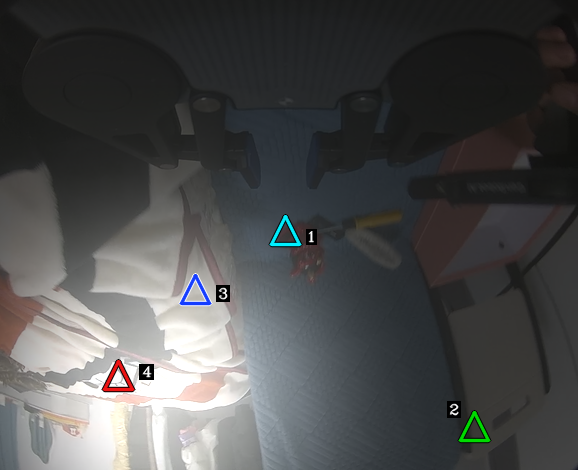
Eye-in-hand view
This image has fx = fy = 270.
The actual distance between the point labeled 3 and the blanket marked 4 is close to 21.3 cm.
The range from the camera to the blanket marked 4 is 31.7 cm.
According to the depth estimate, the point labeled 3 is 29.3 cm from the camera.
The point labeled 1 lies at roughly 45.0 cm from the camera.
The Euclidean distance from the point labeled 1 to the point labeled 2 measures 54.6 cm.
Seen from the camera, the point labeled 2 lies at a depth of 33.6 cm.
